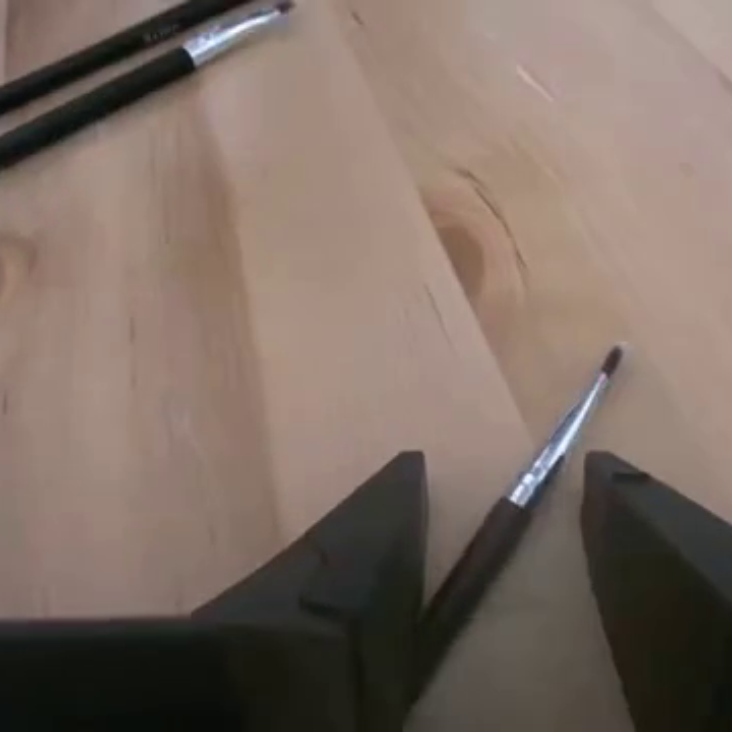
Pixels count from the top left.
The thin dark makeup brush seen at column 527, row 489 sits 0.6 centimeters from the gripper's fingertips.
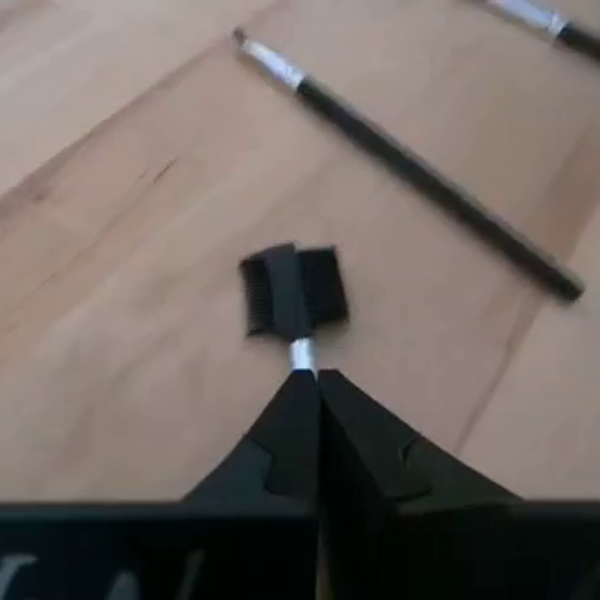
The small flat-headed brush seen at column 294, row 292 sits 3.0 centimeters from the gripper's fingertips.
